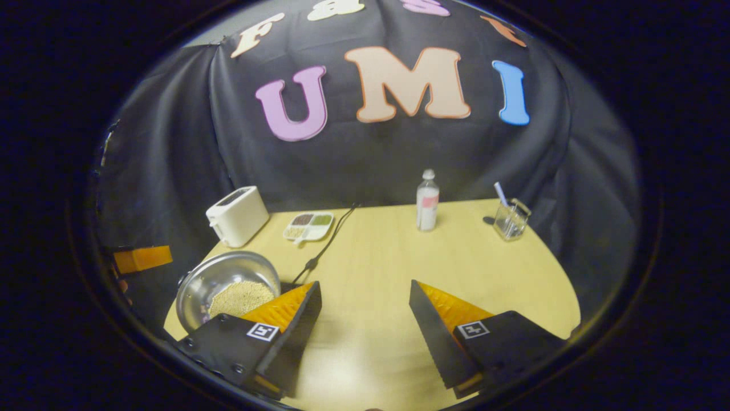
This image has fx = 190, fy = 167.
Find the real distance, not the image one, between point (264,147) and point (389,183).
50.6 cm
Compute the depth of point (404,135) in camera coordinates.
54.7 cm
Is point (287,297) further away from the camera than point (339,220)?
No
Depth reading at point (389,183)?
65.5 cm
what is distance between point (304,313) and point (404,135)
59.4 cm
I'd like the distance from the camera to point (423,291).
11.9 cm
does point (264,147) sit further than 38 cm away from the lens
Yes
